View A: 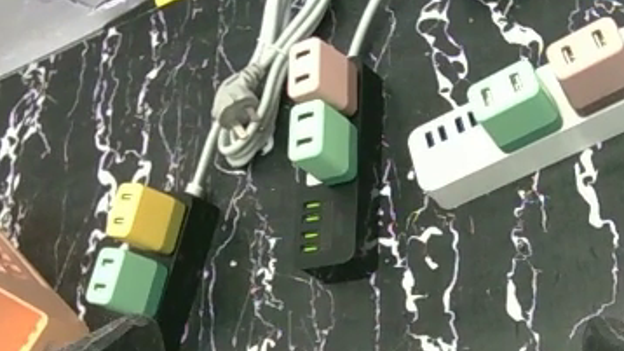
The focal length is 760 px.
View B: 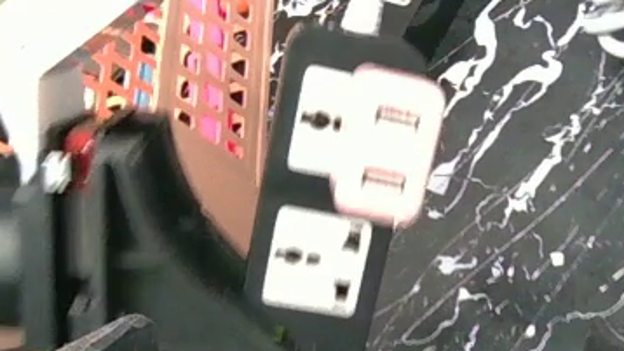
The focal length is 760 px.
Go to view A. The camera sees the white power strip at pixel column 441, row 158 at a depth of 481 mm.
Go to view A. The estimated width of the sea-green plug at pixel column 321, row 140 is 45 mm.
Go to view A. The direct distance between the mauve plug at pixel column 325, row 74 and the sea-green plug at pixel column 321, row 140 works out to 50 mm.
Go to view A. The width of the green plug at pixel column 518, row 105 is 42 mm.
